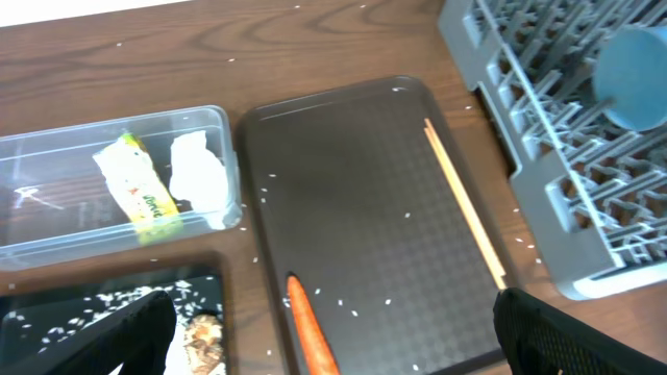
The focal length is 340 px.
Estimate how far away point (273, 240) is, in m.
0.430
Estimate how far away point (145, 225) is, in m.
0.371
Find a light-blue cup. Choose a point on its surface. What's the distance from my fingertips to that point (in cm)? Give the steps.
Where the fingertips would meet: pixel (332, 307), depth ≈ 9.5 cm
Light-blue cup: pixel (631, 69), depth ≈ 39.3 cm
Ahead = object depth − fingertip depth = 39.3 − 9.5 = 29.8 cm
Right of the fingertips ≈ 34.7 cm
Down from the fingertips ≈ -17.3 cm
Straight-line distance = √(ahead² + right² + down²) = √(29.8² + 34.7² + (-17.3)²) = 48.9 cm
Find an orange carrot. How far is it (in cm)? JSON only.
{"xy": [323, 359], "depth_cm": 37.6}
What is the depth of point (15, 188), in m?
0.440
